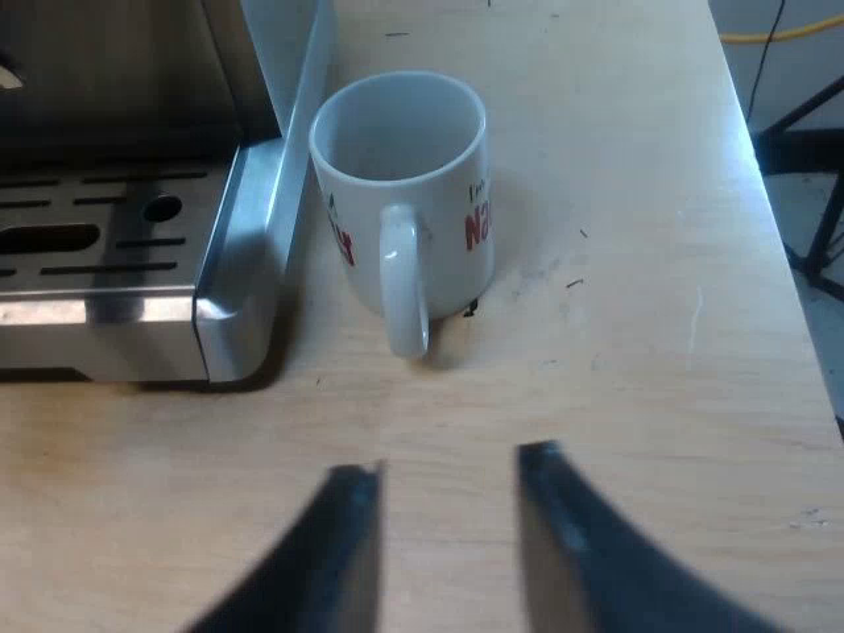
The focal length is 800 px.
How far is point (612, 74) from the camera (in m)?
0.532
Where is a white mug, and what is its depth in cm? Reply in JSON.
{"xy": [402, 198], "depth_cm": 35.0}
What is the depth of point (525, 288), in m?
0.427
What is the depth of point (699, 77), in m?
0.522
